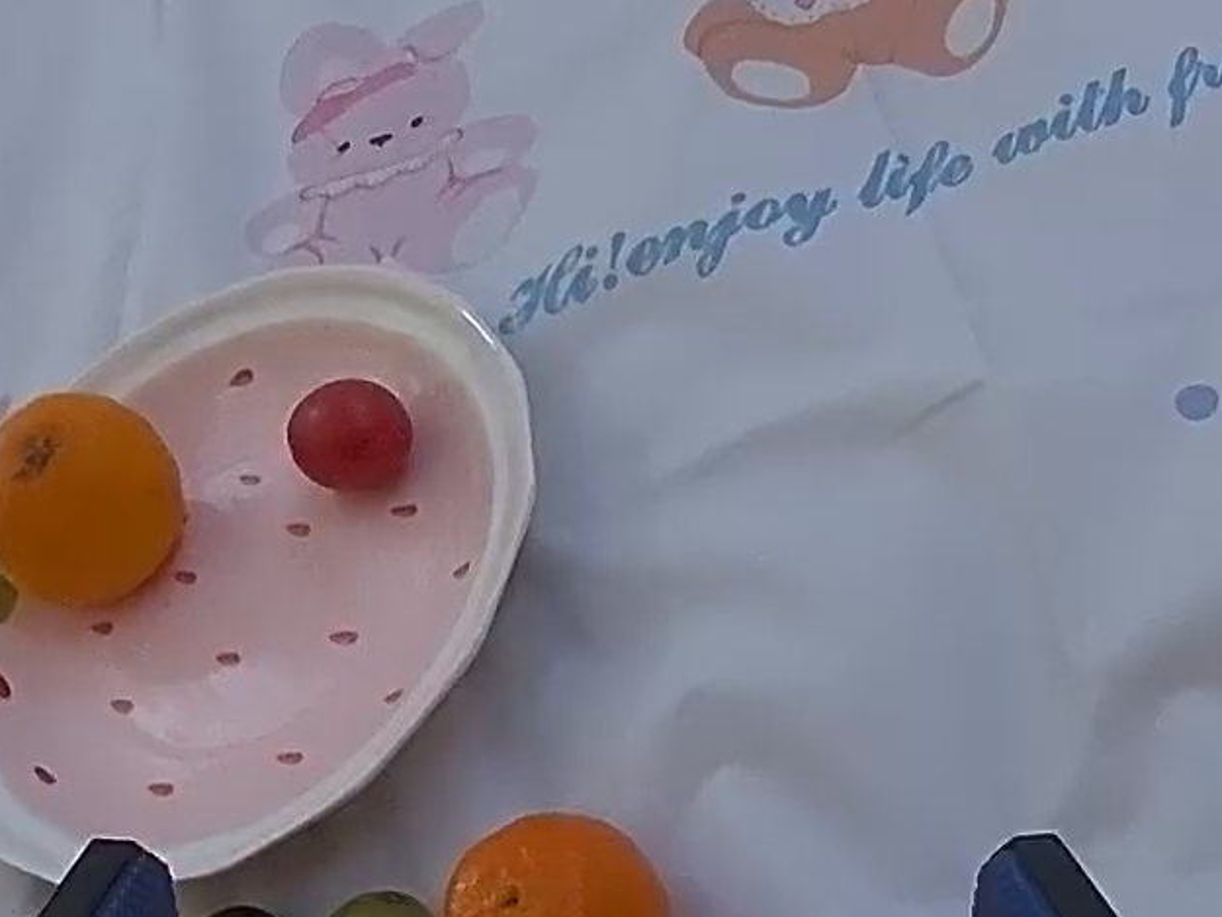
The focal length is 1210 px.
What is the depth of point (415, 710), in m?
0.265
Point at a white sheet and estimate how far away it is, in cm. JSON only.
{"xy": [1211, 704], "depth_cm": 21.3}
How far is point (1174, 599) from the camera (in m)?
0.224
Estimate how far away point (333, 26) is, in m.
0.465
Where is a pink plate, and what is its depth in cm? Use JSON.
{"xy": [460, 388], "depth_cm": 32.8}
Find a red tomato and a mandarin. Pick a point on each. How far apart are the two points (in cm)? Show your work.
Red tomato: at (349, 435), depth ≈ 32.3 cm
Mandarin: at (81, 497), depth ≈ 31.8 cm
Offset across the image ≈ 7.9 cm
Depth offset = 32.3 − 31.8 = 0.5 cm
Distance = √(offset across the image² + depth offset²) = √(7.9² + 0.5²) = 7.9 cm
